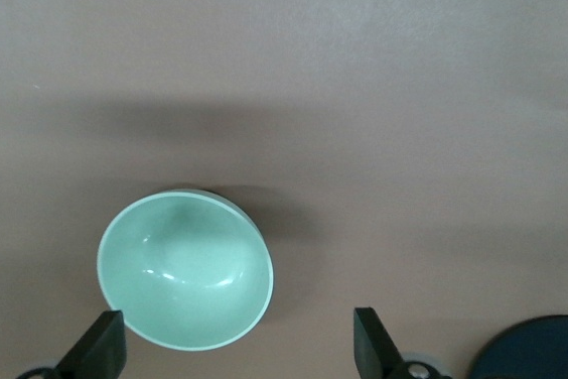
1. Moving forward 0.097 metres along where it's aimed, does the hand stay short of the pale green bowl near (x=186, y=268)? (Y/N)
Y
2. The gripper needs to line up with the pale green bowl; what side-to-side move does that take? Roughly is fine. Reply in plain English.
0.06 metres left to line up with the pale green bowl.
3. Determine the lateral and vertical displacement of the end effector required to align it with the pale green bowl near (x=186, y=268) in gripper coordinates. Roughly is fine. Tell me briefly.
You'd move 0.06 metres left and 0.05 metres down.
